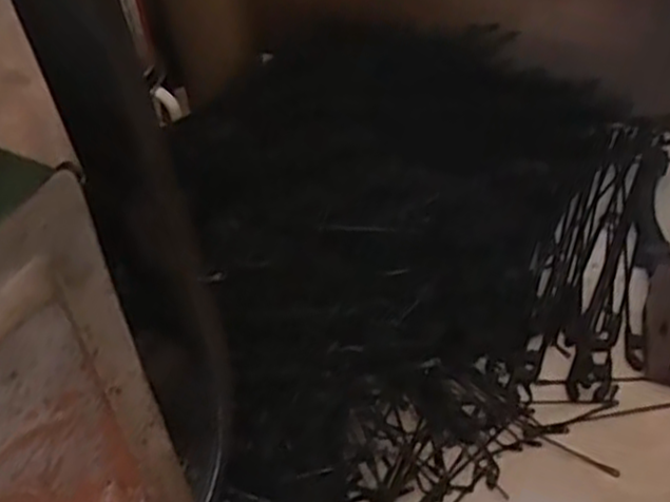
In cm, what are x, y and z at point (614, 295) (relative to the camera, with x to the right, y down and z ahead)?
(15.7, 2.5, 46.5)

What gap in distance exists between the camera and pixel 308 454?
384 millimetres

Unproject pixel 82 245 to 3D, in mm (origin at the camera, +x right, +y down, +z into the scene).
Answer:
(-48, -1, 160)

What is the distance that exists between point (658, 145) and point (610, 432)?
22.1 cm

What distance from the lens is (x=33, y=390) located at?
0.152 m

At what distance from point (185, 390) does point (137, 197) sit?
7.5 cm

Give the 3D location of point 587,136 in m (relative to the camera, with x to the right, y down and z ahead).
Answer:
(0.167, -0.076, 0.549)

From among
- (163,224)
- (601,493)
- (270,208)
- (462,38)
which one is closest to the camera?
(163,224)

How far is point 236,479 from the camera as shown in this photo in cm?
35.7

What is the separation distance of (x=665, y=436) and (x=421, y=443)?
118 mm

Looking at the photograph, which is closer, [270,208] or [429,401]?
[429,401]

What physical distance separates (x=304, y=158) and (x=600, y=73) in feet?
0.749

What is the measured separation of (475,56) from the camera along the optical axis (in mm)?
608

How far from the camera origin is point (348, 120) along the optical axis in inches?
21.35

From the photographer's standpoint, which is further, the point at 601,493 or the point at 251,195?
the point at 251,195

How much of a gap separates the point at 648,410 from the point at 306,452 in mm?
172

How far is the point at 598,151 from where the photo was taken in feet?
1.786

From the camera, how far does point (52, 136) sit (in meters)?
0.498

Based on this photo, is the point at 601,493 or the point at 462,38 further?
the point at 462,38

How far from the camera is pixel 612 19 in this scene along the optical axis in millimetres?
607

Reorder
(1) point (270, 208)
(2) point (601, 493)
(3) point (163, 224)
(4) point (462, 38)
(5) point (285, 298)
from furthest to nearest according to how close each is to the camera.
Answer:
(4) point (462, 38), (1) point (270, 208), (5) point (285, 298), (2) point (601, 493), (3) point (163, 224)

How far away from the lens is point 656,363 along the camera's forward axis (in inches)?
16.84

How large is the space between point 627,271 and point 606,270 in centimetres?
1.7
